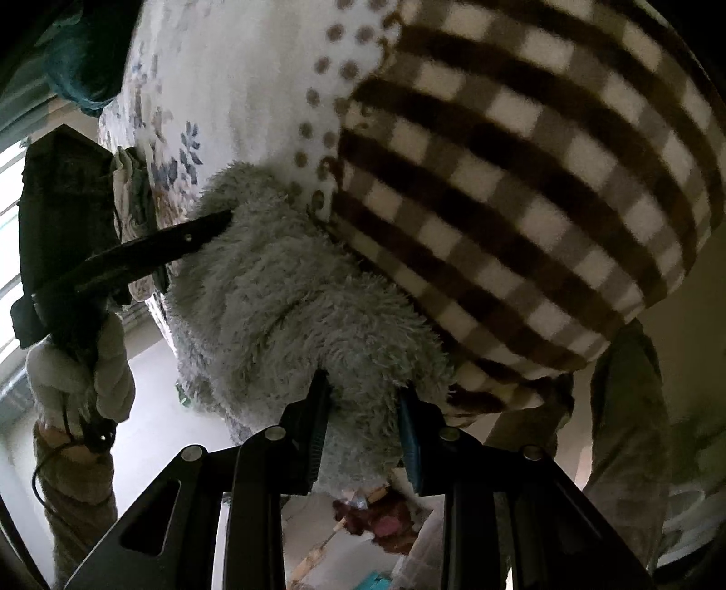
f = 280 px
Along the viewing direction, how far away is the pants? 13.0 centimeters
Please report the distance between the lens and pixel 242,320. 13.1 centimeters
